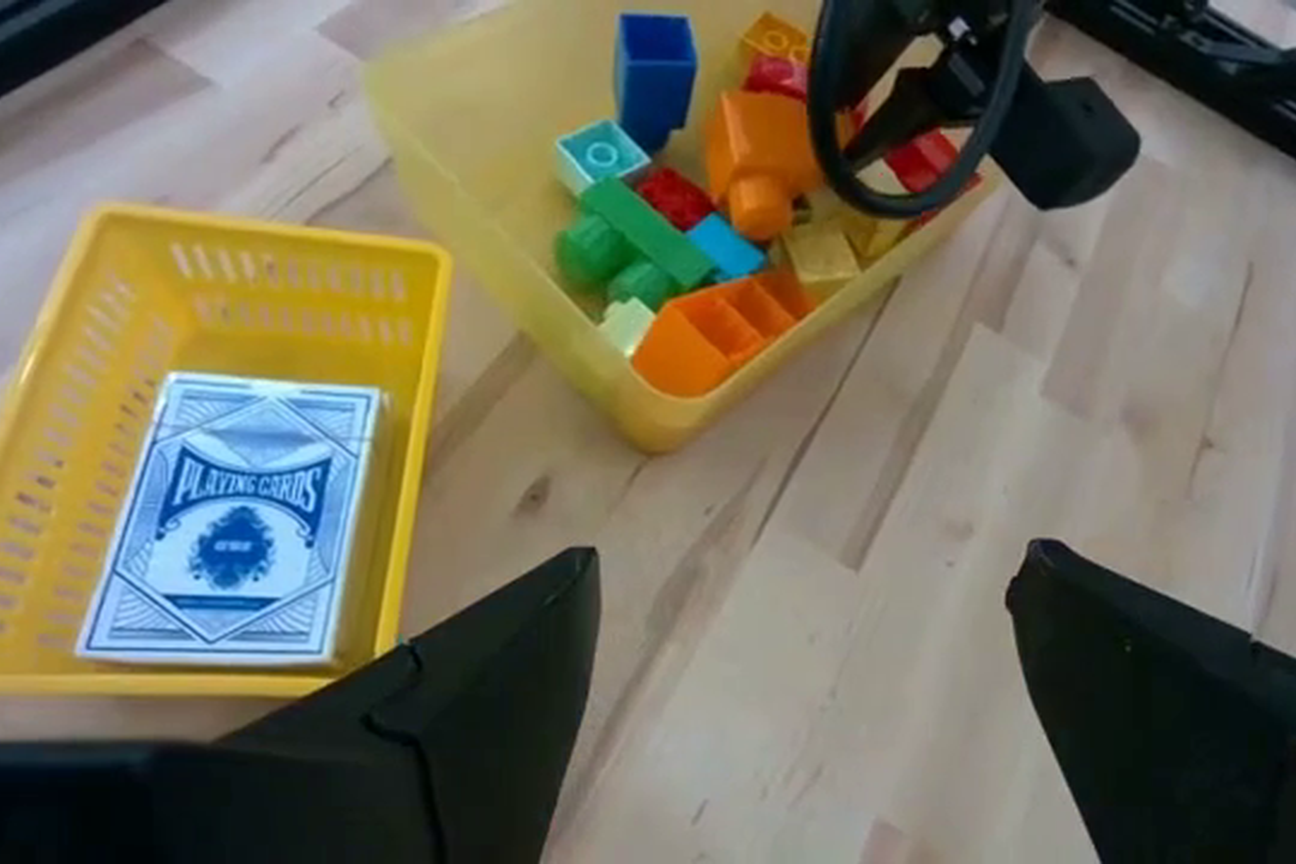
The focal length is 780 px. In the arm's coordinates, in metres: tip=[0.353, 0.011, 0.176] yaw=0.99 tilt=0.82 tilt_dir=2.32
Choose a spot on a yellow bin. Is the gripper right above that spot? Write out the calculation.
Yellow bin: at (188, 291)
Spot straight below the gripper: (636, 717)
Gap right in the picture ≈ -0.172 m
Gap up in the picture ≈ 0.136 m
Picture right, in the arm's axes = (cos(yaw), sin(yaw)) = (cos(0.99), sin(0.99)) = (0.549, 0.836)
Picture up, in the arm's axes = (-sin(yaw), cos(yaw)) = (-0.836, 0.549)
Move = gap right * picture right + gap up * picture up = -0.172 * (0.549, 0.836) + 0.136 * (-0.836, 0.549) = (-0.208, -0.069) m
New position = tip + move = (0.353, 0.011) + (-0.208, -0.069) = (0.145, -0.058) m
Length of the move = sqrt((-0.208)^2 + (-0.069)^2) = 0.219 m
Lined up (within 0.02 m)? 0.219 >= 0.02, so no
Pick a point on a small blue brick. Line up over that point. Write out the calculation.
Small blue brick: at (716, 238)
Spot straight below the gripper: (636, 717)
Gap right in the picture ≈ 0.019 m
Gap up in the picture ≈ 0.190 m
Picture right, in the arm's axes = (cos(yaw), sin(yaw)) = (cos(0.99), sin(0.99)) = (0.549, 0.836)
Picture up, in the arm's axes = (-sin(yaw), cos(yaw)) = (-0.836, 0.549)
Move = gap right * picture right + gap up * picture up = 0.019 * (0.549, 0.836) + 0.190 * (-0.836, 0.549) = (-0.148, 0.120) m
New position = tip + move = (0.353, 0.011) + (-0.148, 0.120) = (0.205, 0.131) m
Length of the move = sqrt((-0.148)^2 + 0.120^2) = 0.191 m
Lined up before moving (within 0.02 m)? 0.191 >= 0.02, so no
